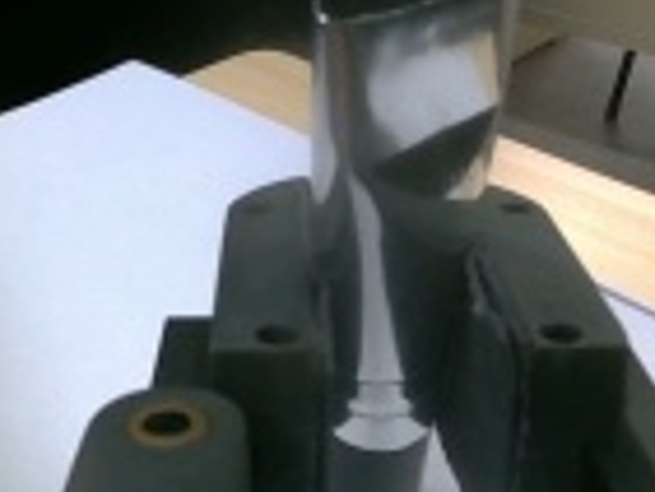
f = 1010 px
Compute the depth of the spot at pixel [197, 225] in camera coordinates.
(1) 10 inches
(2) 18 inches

(2) 18 inches

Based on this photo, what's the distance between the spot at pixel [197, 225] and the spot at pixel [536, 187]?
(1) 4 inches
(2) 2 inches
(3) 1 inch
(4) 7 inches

(4) 7 inches

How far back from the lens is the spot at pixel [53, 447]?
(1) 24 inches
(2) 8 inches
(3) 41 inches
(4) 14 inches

(4) 14 inches

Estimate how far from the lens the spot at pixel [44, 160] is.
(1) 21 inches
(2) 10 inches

(1) 21 inches

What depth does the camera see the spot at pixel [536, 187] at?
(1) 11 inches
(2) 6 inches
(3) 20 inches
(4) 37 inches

(3) 20 inches

